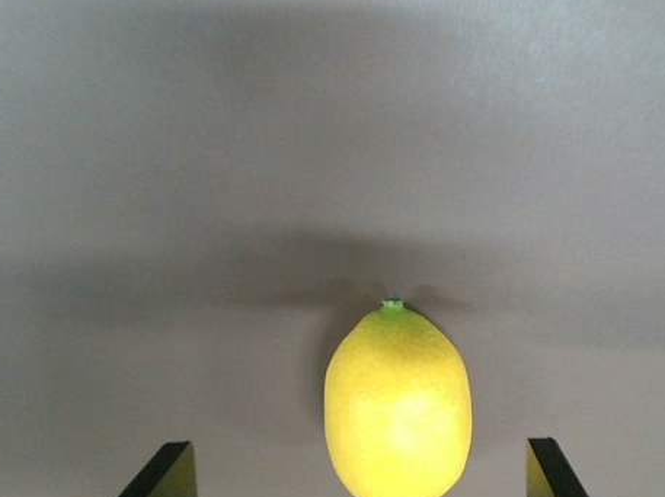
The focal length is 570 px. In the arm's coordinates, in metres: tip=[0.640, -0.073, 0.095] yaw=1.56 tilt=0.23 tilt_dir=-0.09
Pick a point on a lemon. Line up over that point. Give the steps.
Lemon: at (399, 406)
Where the gripper would land: (370, 364)
Offset right in the image ≈ 0.010 m
Offset up in the image ≈ -0.012 m
Image right, in the arm's axes = (cos(yaw), sin(yaw)) = (cos(1.56), sin(1.56)) = (0.011, 1.000)
Image up, in the arm's axes = (-sin(yaw), cos(yaw)) = (-1.000, 0.011)
Move = offset right × image right + offset up × image up = 0.010 × (0.011, 1.000) + (-0.012) × (-1.000, 0.011) = (0.012, 0.010) m
Target = tip + move = (0.640, -0.073) + (0.012, 0.010) = (0.652, -0.063) m
Length of the move = √(0.012² + 0.010²) = 0.016 m
Lined up to begin with (within 0.02 m)? 0.016 < 0.02, so yes
